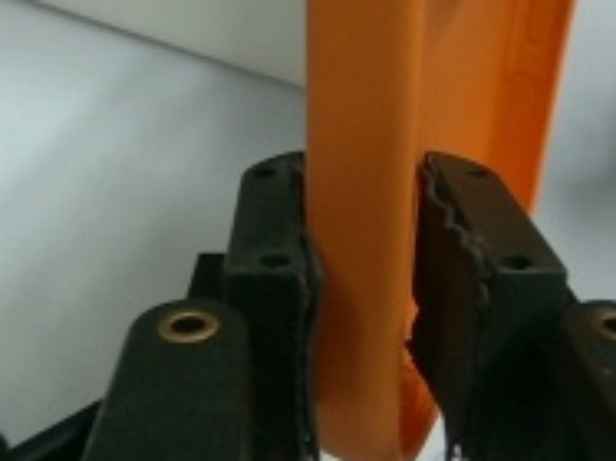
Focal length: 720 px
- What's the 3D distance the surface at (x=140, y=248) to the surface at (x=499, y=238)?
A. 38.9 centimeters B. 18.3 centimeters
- B
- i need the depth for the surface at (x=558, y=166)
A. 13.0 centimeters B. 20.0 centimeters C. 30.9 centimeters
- C
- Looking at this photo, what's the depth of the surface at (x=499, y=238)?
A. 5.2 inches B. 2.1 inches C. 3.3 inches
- C
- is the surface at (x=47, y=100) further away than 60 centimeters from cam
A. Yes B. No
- B
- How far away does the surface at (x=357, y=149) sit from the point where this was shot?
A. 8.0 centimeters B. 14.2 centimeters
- A
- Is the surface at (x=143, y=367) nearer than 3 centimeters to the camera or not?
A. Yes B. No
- B
